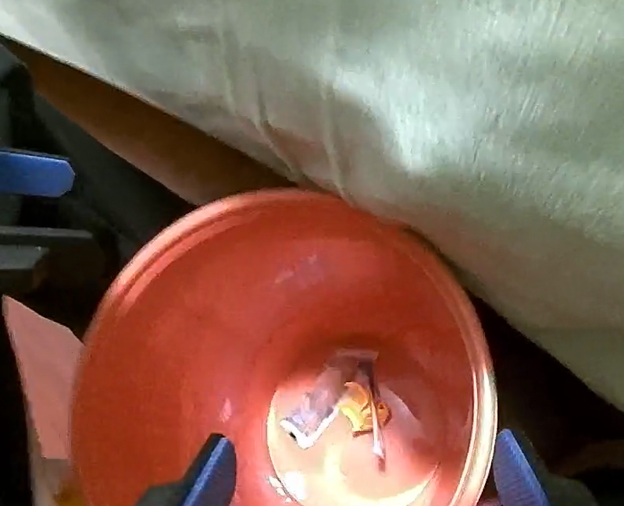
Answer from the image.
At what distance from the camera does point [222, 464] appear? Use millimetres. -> 106 millimetres, roughly.
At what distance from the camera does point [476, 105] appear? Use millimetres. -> 109 millimetres, roughly.
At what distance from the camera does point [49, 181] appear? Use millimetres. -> 180 millimetres, roughly.
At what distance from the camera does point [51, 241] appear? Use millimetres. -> 126 millimetres, roughly.
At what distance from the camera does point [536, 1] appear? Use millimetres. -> 77 millimetres, roughly.
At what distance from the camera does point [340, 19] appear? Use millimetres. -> 122 millimetres, roughly.
